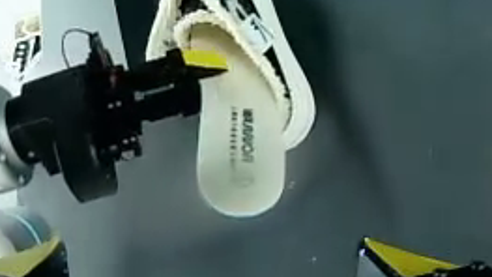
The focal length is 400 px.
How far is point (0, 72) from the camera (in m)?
0.77
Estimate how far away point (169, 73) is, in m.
0.33
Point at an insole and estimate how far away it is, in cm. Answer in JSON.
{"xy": [242, 152], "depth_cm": 30.2}
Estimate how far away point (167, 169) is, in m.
0.46
